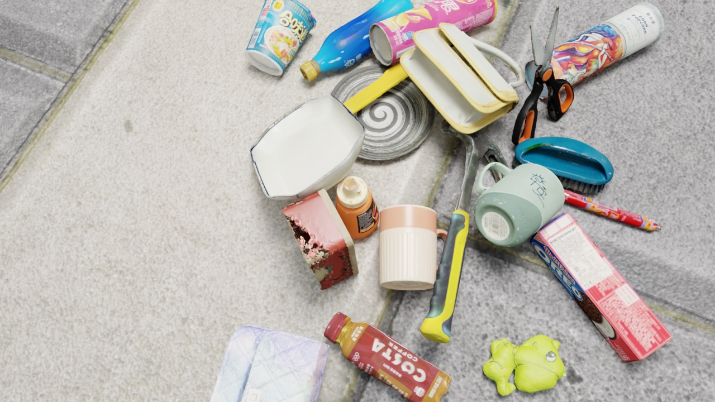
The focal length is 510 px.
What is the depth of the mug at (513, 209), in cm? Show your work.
Opposite edges: (475, 204), (564, 204)
True size parallel to the image plane ≈ 12.1 cm
Size in the image = 564 - 475 = 89 px
Depth = focal length × true size / size in the image = 510 × 12.1 / 89 = 69.3 cm
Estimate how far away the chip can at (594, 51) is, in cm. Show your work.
Opposite edges: (527, 85), (662, 15)
True size parallel to the image plane ≈ 24.5 cm
Size in the image = √((662 - 527)² + (85 - 15)²) = 152 px
Depth = focal length × true size / size in the image = 510 × 24.5 / 152 = 82.2 cm
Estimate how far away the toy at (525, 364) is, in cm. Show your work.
Opposite edges: (483, 365), (564, 365)
True size parallel to the image plane ≈ 10.9 cm
Size in the image = 564 - 483 = 81 px
Depth = focal length × true size / size in the image = 510 × 10.9 / 81 = 68.6 cm
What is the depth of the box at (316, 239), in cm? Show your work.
Opposite edges: (304, 198), (343, 280)
True size parallel to the image plane ≈ 12.2 cm
Size in the image = √((343 - 304)² + (280 - 198)²) = 91 px
Depth = focal length × true size / size in the image = 510 × 12.2 / 91 = 68.4 cm
